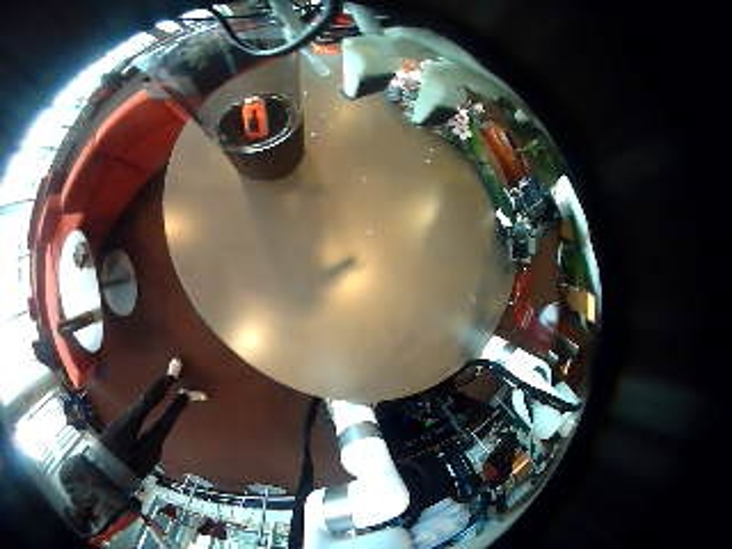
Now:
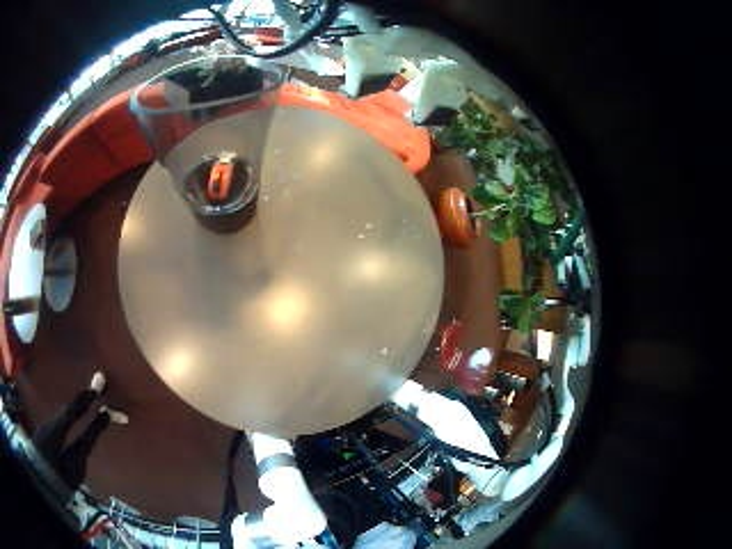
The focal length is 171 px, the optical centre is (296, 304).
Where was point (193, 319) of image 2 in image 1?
[259, 283]
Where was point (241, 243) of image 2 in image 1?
[295, 190]
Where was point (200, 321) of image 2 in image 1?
[267, 284]
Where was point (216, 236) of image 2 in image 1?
[265, 187]
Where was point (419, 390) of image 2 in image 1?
[504, 346]
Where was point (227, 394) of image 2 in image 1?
[306, 360]
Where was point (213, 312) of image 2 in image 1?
[280, 271]
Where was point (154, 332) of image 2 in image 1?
[223, 308]
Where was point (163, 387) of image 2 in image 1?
[240, 364]
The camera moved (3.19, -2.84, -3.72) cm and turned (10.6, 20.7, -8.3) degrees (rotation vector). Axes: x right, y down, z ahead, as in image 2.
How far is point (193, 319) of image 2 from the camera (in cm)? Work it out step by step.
Same point in image 1: (259, 283)
Lens distortion: too large to triangulate
Estimated depth ≈ 27.9 cm
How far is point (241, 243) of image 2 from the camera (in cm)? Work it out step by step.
Same point in image 1: (295, 190)
Lens distortion: too large to triangulate
Estimated depth ≈ 29.6 cm
